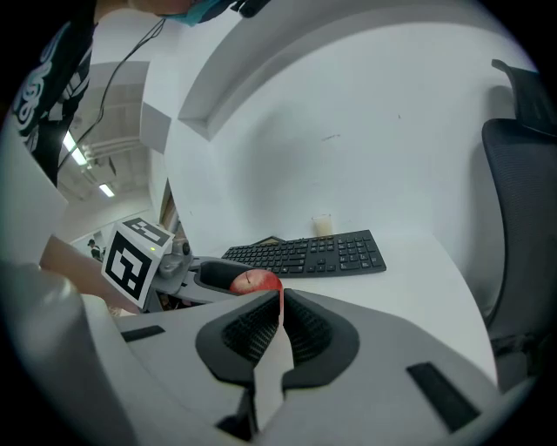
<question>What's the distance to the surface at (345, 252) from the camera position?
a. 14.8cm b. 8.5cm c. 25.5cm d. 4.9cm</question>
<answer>c.</answer>
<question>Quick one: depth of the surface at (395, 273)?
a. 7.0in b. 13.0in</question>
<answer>a.</answer>
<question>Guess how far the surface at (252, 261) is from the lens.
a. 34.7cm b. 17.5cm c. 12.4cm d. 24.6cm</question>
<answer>a.</answer>
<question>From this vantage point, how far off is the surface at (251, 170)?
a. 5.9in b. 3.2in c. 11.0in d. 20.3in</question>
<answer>d.</answer>
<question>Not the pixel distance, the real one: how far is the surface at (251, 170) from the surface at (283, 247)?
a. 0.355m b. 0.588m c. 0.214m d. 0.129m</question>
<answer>a.</answer>
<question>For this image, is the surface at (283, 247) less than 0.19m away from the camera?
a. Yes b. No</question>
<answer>b.</answer>
